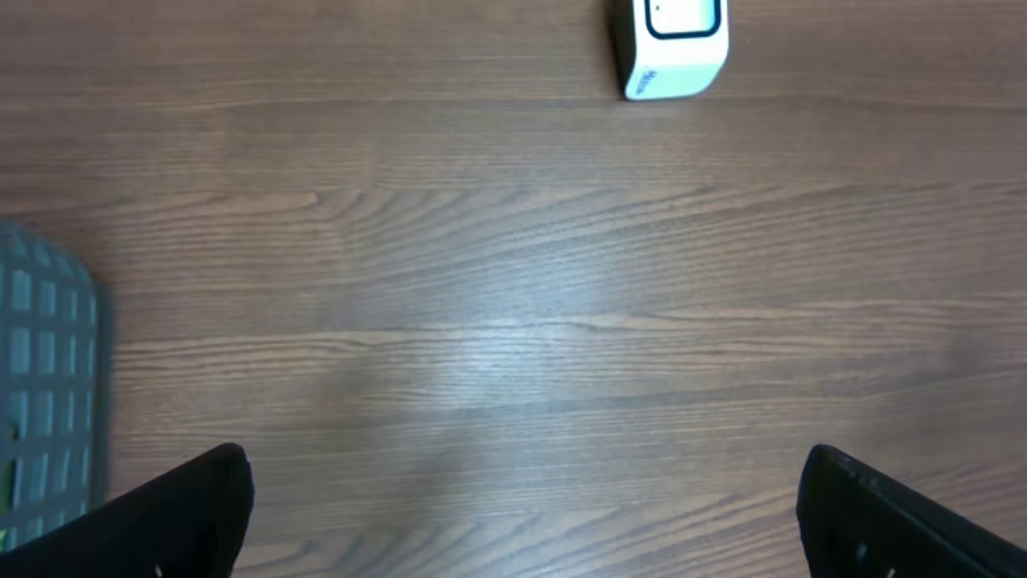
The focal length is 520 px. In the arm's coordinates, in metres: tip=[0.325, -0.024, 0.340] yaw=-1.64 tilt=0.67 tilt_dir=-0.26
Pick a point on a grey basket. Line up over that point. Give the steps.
Grey basket: pixel (55, 312)
Where the gripper would land: (449, 414)
Offset right in the picture ≈ -0.253 m
Offset up in the picture ≈ 0.063 m
Picture right, in the arm's axes = (cos(yaw), sin(yaw)) = (cos(-1.64), sin(-1.64)) = (-0.069, -0.998)
Picture up, in the arm's axes = (-sin(yaw), cos(yaw)) = (0.998, -0.069)
Move = offset right * picture right + offset up * picture up = -0.253 * (-0.069, -0.998) + 0.063 * (0.998, -0.069) = (0.080, 0.248) m
Target = tip + move = (0.325, -0.024) + (0.080, 0.248) = (0.405, 0.224) m
Distance to move = sqrt(0.080^2 + 0.248^2) = 0.261 m
Lined up before moving (within 0.02 m)? 0.261 >= 0.02, so no
